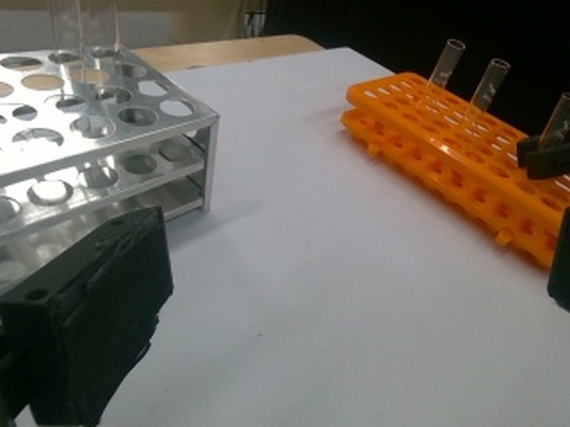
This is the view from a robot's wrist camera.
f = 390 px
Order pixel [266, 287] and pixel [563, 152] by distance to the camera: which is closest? pixel [266, 287]
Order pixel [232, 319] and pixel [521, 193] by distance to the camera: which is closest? pixel [232, 319]
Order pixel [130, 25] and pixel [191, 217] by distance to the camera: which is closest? pixel [191, 217]
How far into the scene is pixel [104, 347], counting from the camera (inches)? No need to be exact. 3 inches
